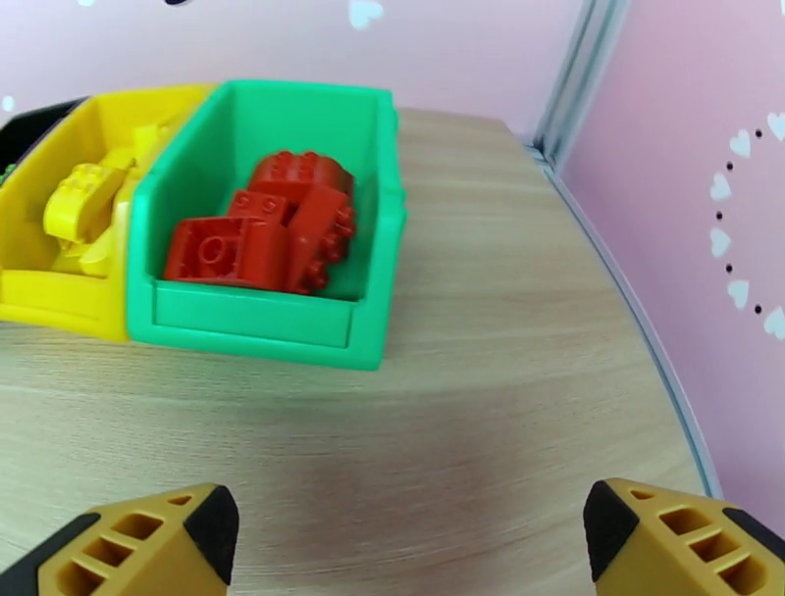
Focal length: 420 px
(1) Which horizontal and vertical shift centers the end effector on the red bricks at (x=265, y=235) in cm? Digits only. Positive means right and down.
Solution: [-6.3, -3.4]
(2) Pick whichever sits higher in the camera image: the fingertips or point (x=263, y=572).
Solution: the fingertips
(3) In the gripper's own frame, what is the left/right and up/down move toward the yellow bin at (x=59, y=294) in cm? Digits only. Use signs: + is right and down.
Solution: [-16.8, -2.5]
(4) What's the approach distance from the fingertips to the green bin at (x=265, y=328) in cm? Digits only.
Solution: 8.3
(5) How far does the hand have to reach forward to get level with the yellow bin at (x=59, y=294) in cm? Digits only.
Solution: 7.2
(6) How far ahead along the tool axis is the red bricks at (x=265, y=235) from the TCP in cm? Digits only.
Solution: 10.9
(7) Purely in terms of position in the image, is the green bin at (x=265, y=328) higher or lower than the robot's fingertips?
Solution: higher
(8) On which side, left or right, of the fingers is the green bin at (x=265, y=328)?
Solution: left
